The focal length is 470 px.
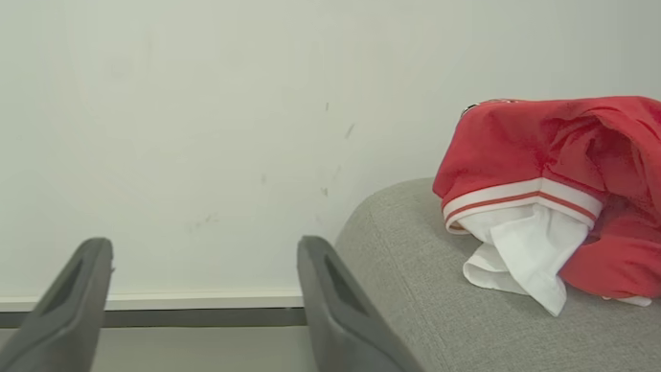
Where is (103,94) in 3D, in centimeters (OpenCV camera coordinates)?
(-30.5, -12.9, 59.8)

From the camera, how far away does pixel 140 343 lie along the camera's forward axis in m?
0.721

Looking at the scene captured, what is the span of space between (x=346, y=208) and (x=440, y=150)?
150mm

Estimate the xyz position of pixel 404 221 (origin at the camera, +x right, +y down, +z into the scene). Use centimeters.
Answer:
(7.1, 3.6, 47.6)

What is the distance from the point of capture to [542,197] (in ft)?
1.178

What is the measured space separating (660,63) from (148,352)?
824 mm

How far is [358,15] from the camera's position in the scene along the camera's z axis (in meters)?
0.616

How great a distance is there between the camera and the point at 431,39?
0.640 meters

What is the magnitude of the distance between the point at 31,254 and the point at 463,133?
66.0 cm

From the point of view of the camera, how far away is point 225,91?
624 millimetres

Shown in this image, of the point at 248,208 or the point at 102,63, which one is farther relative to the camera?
the point at 248,208

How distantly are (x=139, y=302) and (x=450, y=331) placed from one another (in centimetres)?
55.3

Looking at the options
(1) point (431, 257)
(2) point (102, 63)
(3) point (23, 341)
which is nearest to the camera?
(3) point (23, 341)

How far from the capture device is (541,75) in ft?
2.221

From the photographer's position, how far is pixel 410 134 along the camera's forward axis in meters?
0.684

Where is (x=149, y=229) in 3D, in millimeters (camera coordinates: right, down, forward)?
(-277, 65, 681)

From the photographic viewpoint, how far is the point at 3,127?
1.938ft

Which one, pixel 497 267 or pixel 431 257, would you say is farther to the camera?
pixel 431 257

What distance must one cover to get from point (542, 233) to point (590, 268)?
0.124 feet

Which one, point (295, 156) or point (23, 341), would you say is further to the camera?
point (295, 156)

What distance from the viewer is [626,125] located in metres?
0.302

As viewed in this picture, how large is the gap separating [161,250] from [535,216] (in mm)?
532

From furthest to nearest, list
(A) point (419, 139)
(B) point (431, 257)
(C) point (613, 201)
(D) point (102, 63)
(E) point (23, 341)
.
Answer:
1. (A) point (419, 139)
2. (D) point (102, 63)
3. (B) point (431, 257)
4. (C) point (613, 201)
5. (E) point (23, 341)
